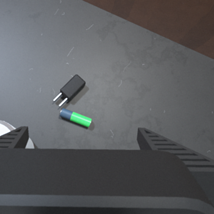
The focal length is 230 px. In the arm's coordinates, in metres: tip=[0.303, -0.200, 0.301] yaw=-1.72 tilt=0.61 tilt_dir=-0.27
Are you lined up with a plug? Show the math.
Plug: pixel (71, 88)
Where the gripper would land if lowered straight down: (71, 147)
Gap right in the picture ≈ -0.002 m
Gap up in the picture ≈ 0.094 m
Picture right, in the arm's axes = (cos(yaw), sin(yaw)) = (cos(-1.72), sin(-1.72)) = (-0.149, -0.989)
Picture up, in the arm's axes = (-sin(yaw), cos(yaw)) = (0.989, -0.149)
Move = gap right * picture right + gap up * picture up = -0.002 * (-0.149, -0.989) + 0.094 * (0.989, -0.149) = (0.093, -0.012) m
Target = tip + move = (0.303, -0.200) + (0.093, -0.012) = (0.396, -0.212) m
Length of the move = sqrt(0.093^2 + (-0.012)^2) = 0.094 m
Lined up (within 0.02 m)? 0.094 >= 0.02, so no
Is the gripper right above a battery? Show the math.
Battery: pixel (75, 117)
Where the gripper would land if lowered straight down: (71, 147)
Gap right in the picture ≈ 0.005 m
Gap up in the picture ≈ 0.047 m
Picture right, in the arm's axes = (cos(yaw), sin(yaw)) = (cos(-1.72), sin(-1.72)) = (-0.149, -0.989)
Picture up, in the arm's axes = (-sin(yaw), cos(yaw)) = (0.989, -0.149)
Move = gap right * picture right + gap up * picture up = 0.005 * (-0.149, -0.989) + 0.047 * (0.989, -0.149) = (0.046, -0.012) m
Target = tip + move = (0.303, -0.200) + (0.046, -0.012) = (0.349, -0.212) m
Length of the move = sqrt(0.046^2 + (-0.012)^2) = 0.048 m
Lined up (within 0.02 m)? 0.048 >= 0.02, so no
